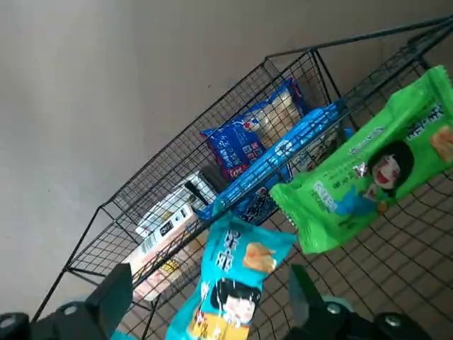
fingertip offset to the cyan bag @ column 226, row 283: 8 mm to the right; 13 mm down; 5 mm forward
